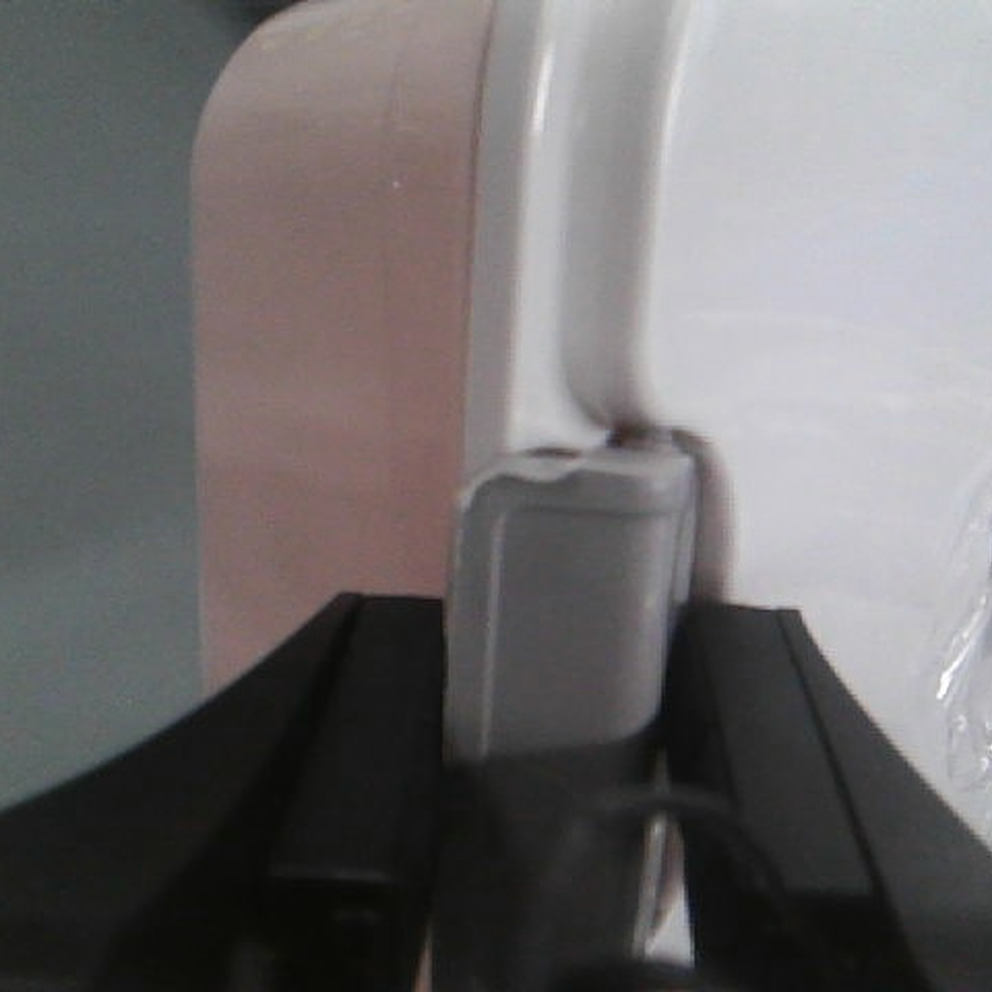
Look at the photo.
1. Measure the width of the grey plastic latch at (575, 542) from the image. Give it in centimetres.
Around 2.3 cm.
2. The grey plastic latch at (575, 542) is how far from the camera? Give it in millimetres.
Around 93 mm.
